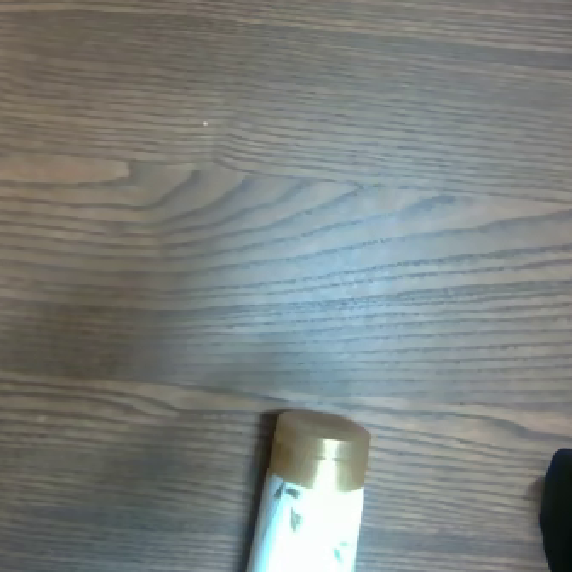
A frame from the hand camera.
Prompt: The gold cap at (319, 443): still ahead of the fingertips after they advance 300 mm in the direction they face?
Response: No.

Prompt: The gold cap at (319, 443) is on the left or the right of the end effector? Tell me briefly.
Response: Right for the gold cap at (319, 443).

